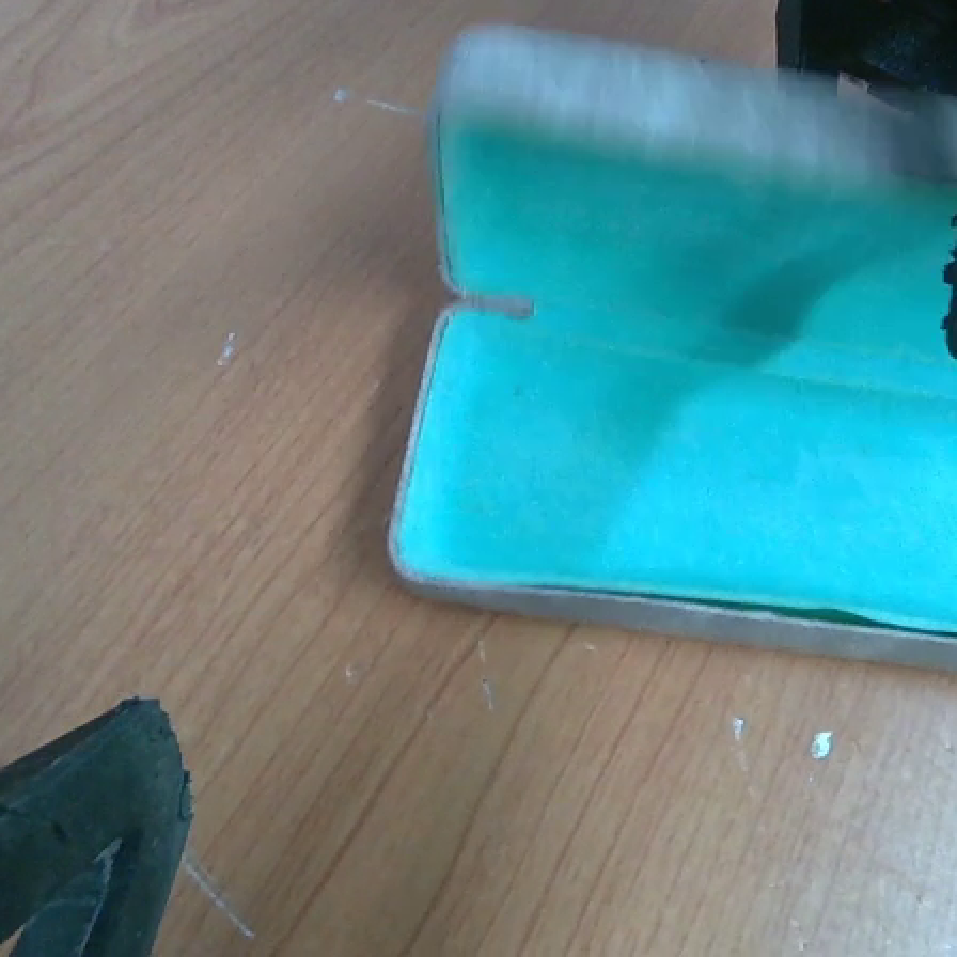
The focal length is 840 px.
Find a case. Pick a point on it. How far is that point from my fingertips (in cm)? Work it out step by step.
Where the fingertips would meet: at (577, 753), depth ≈ 9.5 cm
Case: at (703, 421), depth ≈ 19.8 cm
Forward = object depth - fingertip depth = 19.8 - 9.5 = 10.3 cm
Right of the fingertips ≈ 3.1 cm
Down from the fingertips ≈ -4.1 cm
Straight-line distance = sqrt(forward^2 + right^2 + down^2) = sqrt(10.3^2 + 3.1^2 + (-4.1)^2) = 11.5 cm
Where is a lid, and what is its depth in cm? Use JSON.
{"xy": [637, 186], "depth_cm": 14.9}
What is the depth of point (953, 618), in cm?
18.3
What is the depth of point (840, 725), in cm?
17.7
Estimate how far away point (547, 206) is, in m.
0.158
